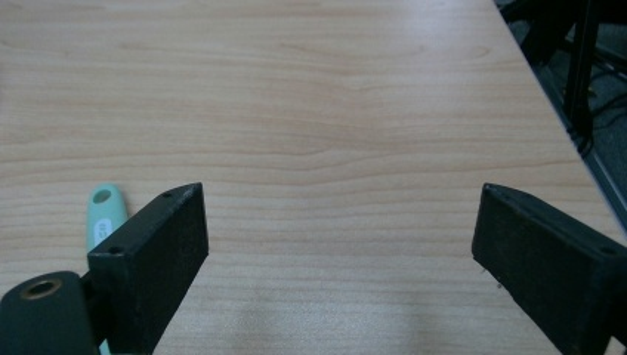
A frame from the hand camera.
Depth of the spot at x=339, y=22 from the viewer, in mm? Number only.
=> 239
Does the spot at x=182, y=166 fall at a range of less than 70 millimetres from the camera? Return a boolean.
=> False
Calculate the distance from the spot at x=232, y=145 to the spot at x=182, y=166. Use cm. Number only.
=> 2.8
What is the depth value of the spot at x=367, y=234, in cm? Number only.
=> 14.1
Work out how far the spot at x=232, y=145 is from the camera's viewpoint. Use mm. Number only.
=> 172
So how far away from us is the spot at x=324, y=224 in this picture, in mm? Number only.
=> 144
